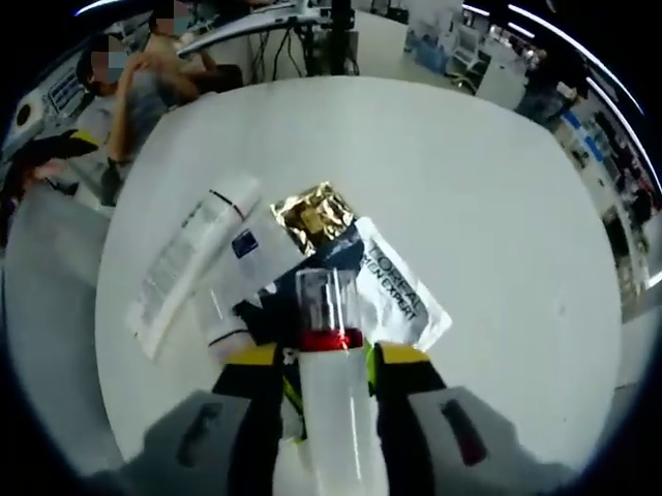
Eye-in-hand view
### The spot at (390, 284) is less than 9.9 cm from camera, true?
No

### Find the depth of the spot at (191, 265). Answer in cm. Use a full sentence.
From the lens, the spot at (191, 265) is about 14.5 cm away.

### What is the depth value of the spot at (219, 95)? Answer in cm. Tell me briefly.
The spot at (219, 95) is at a depth of 29.6 cm.

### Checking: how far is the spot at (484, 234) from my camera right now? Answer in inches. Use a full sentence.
The distance between the lens and the spot at (484, 234) is 7.3 in.

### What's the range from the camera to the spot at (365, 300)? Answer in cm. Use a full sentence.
The camera sees the spot at (365, 300) at a depth of 15.6 cm.

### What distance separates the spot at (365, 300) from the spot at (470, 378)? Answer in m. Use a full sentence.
A straight line from the spot at (365, 300) to the spot at (470, 378) would be 0.122 m long.

